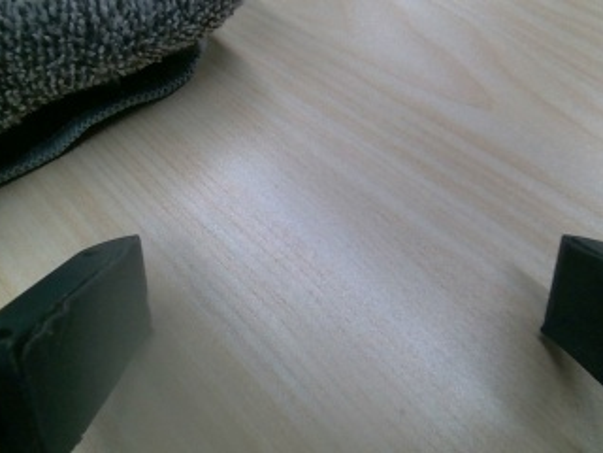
1. Report the depth value at point (466, 312). Use millimeters. A rough figure will do.
98
2. Give me the range from the camera to point (134, 380). Use millimeters. A rough figure will do.
93
3. Is point (534, 112) farther from the camera than point (564, 335)?
yes
4. Judging by depth only, is point (21, 112) nearer to the viewer than point (434, 95)?
yes
5. Estimate the camera's range to point (151, 346). Use millimeters. A rough figure will do.
97
